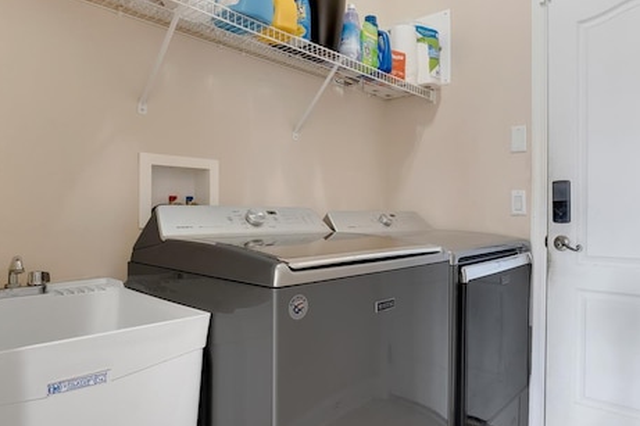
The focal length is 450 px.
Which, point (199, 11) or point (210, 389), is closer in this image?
point (210, 389)

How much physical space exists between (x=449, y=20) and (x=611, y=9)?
0.76 metres

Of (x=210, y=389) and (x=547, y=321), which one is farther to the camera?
(x=547, y=321)

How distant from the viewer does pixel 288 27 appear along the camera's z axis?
1.55 metres

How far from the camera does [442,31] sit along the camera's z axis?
2304mm

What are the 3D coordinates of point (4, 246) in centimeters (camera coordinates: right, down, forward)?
(-84, 9, 132)

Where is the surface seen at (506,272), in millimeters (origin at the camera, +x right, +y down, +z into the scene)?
(738, 237, 1705)

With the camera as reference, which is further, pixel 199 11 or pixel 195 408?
pixel 199 11

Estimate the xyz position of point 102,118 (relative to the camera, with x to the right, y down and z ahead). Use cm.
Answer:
(-67, -29, 149)

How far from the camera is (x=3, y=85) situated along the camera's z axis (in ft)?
4.35

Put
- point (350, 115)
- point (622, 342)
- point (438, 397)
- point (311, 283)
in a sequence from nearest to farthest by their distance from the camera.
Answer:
1. point (311, 283)
2. point (438, 397)
3. point (622, 342)
4. point (350, 115)

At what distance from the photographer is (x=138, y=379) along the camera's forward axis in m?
0.96

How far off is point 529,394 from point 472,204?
0.93 metres

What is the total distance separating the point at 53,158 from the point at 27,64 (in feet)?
0.86

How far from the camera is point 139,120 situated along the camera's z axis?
1572 millimetres

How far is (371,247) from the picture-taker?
1.26 meters

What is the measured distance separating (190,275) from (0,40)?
820 mm

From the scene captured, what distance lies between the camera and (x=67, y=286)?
1378 millimetres

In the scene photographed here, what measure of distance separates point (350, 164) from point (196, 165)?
35.5 inches

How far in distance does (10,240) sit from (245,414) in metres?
0.82

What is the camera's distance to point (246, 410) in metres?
1.05

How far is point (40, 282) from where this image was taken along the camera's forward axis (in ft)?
4.24

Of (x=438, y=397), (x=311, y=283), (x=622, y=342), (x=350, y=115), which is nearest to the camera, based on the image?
(x=311, y=283)
